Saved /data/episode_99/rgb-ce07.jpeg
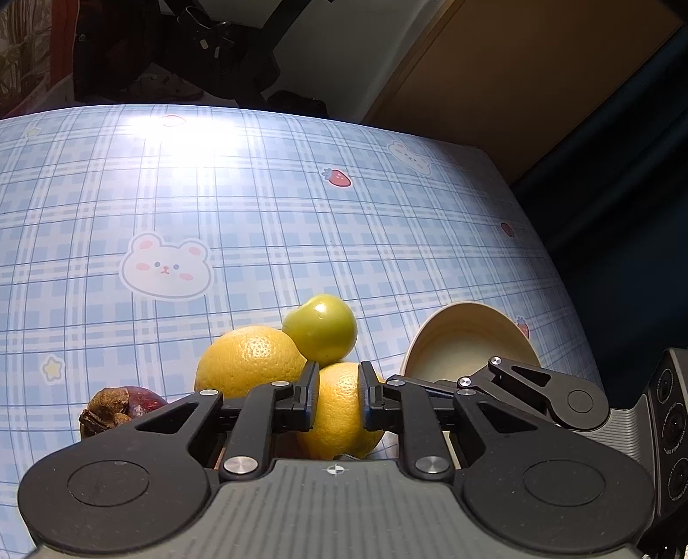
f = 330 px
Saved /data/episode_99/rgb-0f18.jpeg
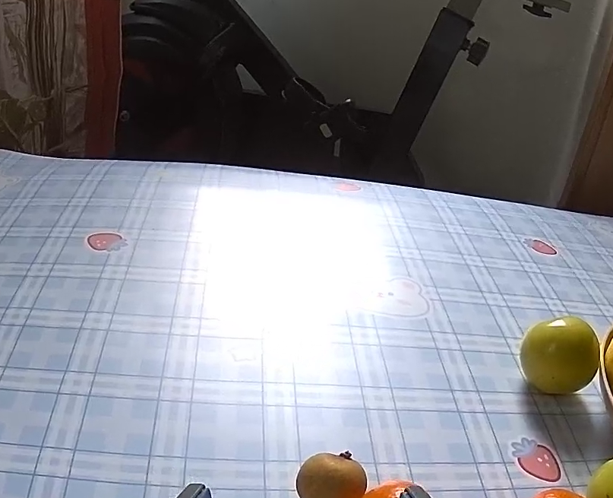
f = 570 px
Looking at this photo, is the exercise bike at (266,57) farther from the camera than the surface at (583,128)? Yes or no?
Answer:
yes
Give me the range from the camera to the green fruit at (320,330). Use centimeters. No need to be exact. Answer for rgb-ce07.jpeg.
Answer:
Approximately 19 cm.
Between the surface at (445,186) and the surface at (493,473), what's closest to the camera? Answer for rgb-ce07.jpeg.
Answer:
The surface at (493,473).
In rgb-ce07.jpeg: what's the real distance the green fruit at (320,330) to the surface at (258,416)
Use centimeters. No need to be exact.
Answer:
About 11 cm.
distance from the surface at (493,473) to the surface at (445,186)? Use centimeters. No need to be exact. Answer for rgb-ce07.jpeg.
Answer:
approx 39 cm
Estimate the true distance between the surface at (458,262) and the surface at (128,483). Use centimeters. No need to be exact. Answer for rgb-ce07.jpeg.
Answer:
Approximately 34 cm.
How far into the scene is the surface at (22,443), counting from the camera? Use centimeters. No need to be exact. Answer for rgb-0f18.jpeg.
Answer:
I'd say 22 cm.
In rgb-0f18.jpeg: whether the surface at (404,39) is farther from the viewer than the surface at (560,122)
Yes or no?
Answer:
yes
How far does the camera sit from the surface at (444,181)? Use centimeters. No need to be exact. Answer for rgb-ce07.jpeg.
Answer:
Depth: 40 cm.
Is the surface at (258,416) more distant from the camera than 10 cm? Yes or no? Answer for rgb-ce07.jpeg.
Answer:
no
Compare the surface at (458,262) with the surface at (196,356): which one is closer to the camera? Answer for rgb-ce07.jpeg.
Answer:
The nearer one is the surface at (196,356).
